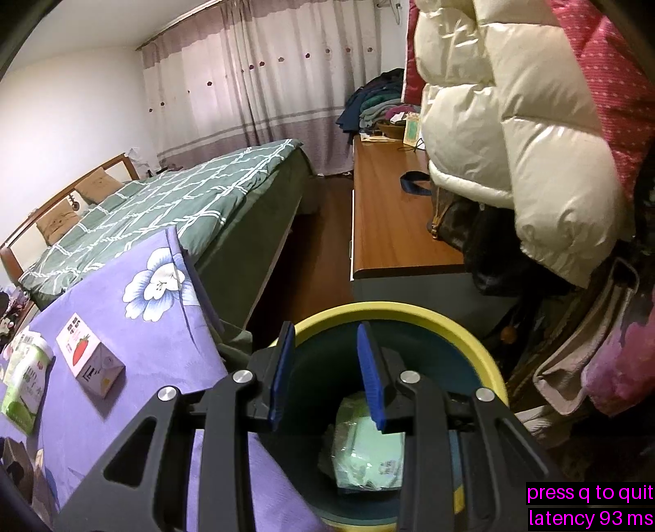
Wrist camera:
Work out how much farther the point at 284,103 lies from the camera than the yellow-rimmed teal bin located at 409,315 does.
Looks like 2009 mm.

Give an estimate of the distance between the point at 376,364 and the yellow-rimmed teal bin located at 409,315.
My estimate is 178 mm.

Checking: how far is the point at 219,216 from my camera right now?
The point at 219,216 sits about 843 mm away.

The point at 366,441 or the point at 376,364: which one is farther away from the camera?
The point at 366,441 is further away.

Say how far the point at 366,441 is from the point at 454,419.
Straight line: 247 mm.

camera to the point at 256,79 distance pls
Maybe 2086 mm.

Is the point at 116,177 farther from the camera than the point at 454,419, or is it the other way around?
The point at 116,177 is the farther one.

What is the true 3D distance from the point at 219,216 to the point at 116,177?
Roughly 2313 mm in a straight line.

